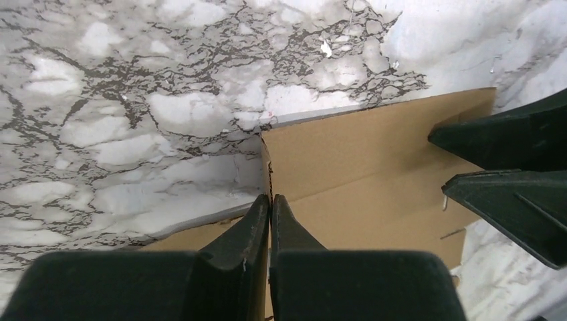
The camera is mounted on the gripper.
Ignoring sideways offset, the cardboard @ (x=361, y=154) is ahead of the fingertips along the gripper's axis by 5.2 cm.
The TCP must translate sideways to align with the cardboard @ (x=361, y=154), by 6.0 cm right.
